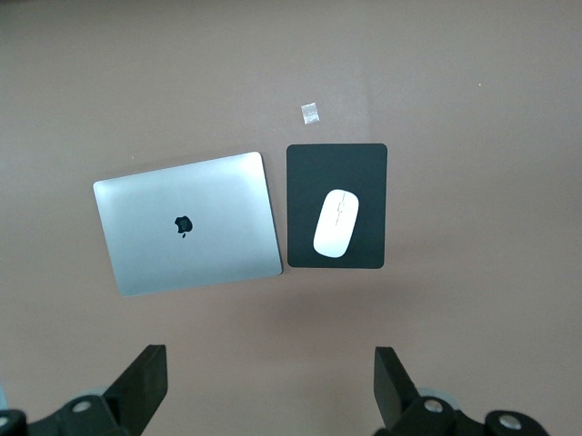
<question>With a single light equally far from each, which of the laptop or the mouse would shade a tinier patch of the surface behind it?</question>
<answer>The mouse.</answer>
<question>If I tell a helper to swap the mouse with the laptop, in which direction would they carry the laptop across the image, right or left?</question>
<answer>Right.</answer>
<question>Would a positive result for the width of the laptop minus the width of the mouse indicate a calculation mistake?</question>
<answer>No.</answer>
<question>Suppose the laptop got nudged directly away from the mouse. Would it move to the left or right in the image?</question>
<answer>Left.</answer>
